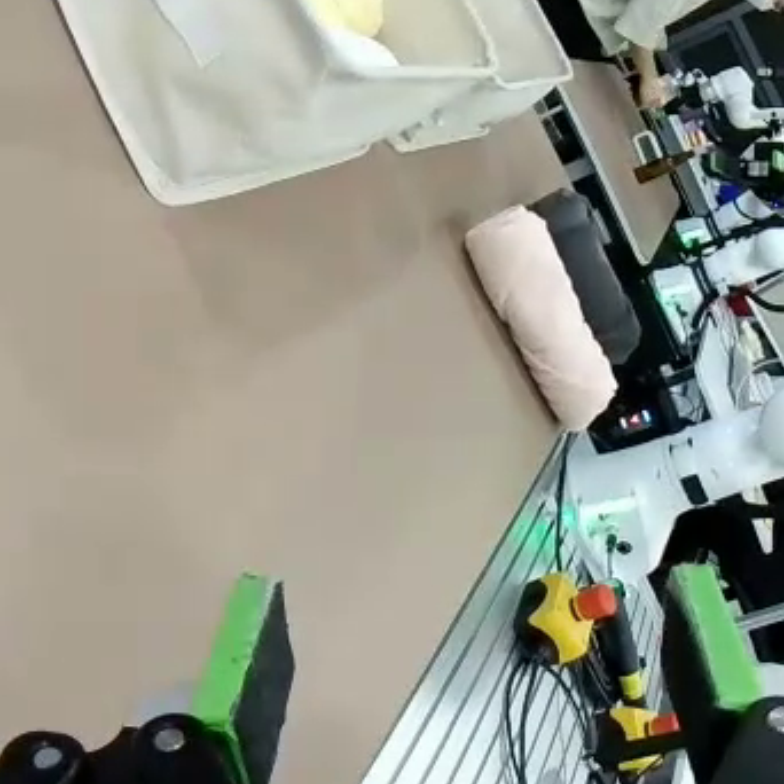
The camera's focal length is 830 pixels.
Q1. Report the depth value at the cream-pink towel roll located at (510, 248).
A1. 74.6 cm.

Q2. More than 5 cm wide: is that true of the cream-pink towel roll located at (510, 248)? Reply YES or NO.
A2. YES.

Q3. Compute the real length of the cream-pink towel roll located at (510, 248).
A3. 21.2 cm.

